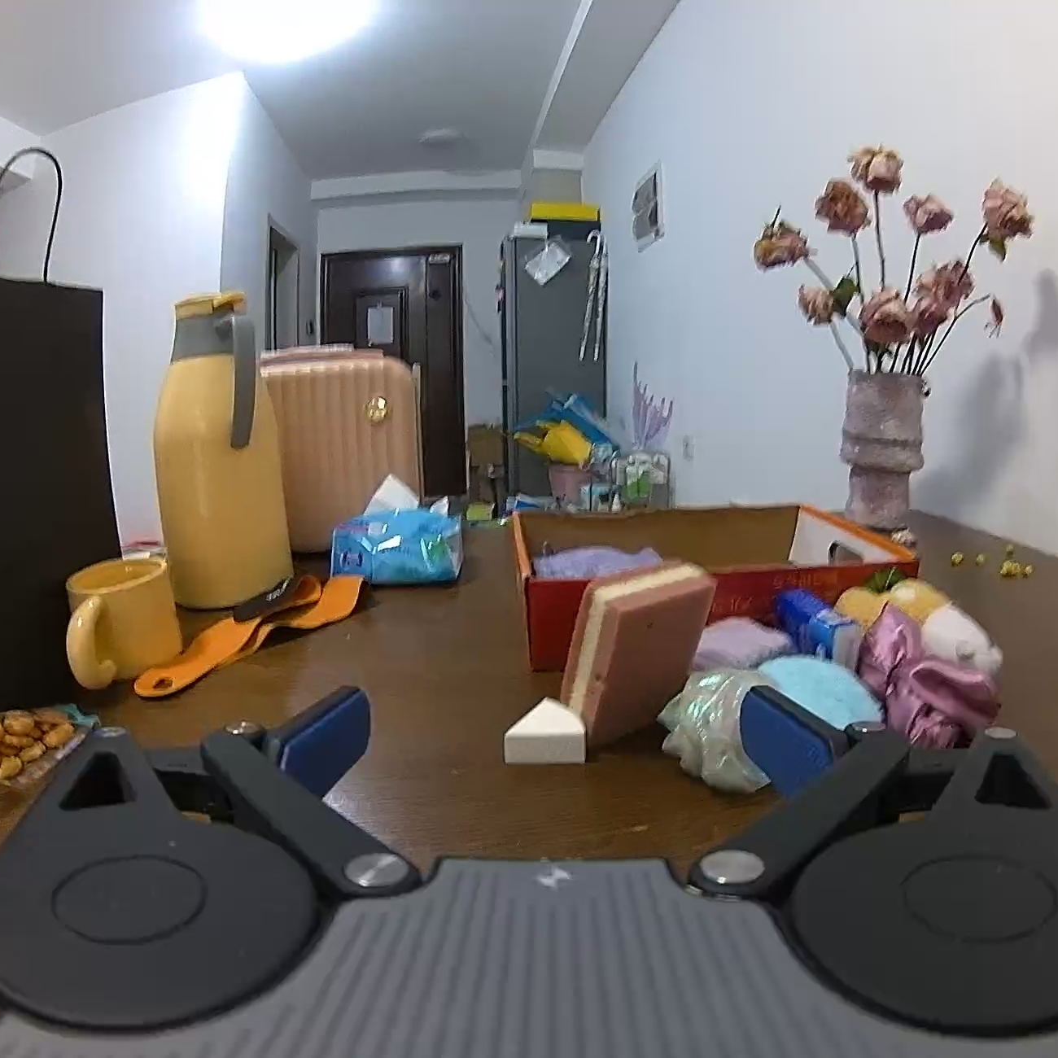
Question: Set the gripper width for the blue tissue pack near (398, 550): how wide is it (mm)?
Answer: ~81 mm

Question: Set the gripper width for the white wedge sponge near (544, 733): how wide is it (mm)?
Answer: ~42 mm

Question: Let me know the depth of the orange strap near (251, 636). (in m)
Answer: ~0.460 m

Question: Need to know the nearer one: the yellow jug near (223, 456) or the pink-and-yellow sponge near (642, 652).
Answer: the pink-and-yellow sponge

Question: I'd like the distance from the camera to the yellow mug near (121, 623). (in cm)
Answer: ~37.1 cm

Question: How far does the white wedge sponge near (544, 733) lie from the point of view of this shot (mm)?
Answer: ~318 mm

